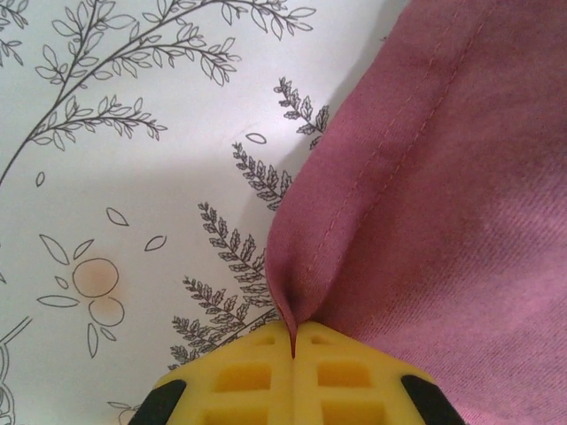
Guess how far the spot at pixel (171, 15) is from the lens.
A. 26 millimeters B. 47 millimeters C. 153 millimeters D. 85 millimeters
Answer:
D.
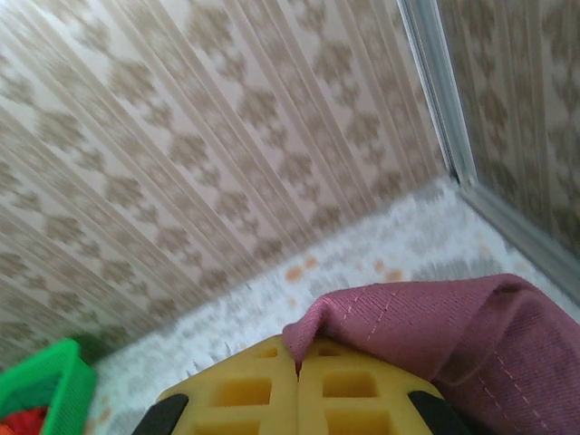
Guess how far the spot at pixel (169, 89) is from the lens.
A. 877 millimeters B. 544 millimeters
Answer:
B.
